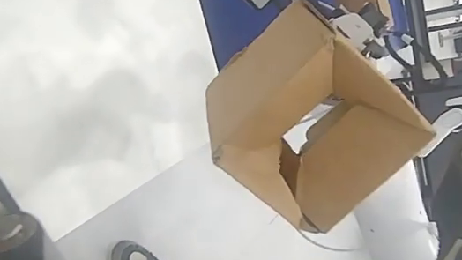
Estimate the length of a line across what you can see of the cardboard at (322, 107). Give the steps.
Real span: about 8.3 cm
Edges: (244, 186), (369, 61)
Apparent span = sqrt((369 - 244)^2 + (186 - 61)^2) = 177 px
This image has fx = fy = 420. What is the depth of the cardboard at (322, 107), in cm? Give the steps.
Depth = focal length * real span / apparent span = 420 * 8.3 / 177 = 19.7 cm
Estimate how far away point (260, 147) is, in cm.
20.5
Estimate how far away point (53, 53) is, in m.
0.406
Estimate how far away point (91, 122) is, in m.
0.436
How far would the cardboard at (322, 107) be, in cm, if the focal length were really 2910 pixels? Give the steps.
Depth = focal length * real span / apparent span = 2910 * 8.3 / 177 = 136.5 cm
